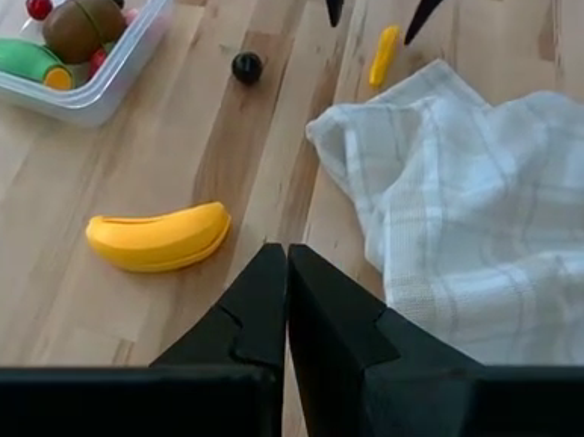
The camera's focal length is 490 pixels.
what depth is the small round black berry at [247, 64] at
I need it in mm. around 395 mm
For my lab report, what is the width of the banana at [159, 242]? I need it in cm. around 3.5 cm
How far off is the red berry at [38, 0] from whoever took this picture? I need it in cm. around 42.2 cm
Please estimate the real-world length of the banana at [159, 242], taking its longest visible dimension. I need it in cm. around 8.8 cm
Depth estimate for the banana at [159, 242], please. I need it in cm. around 31.5 cm
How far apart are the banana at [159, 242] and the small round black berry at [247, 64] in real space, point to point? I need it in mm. around 166 mm
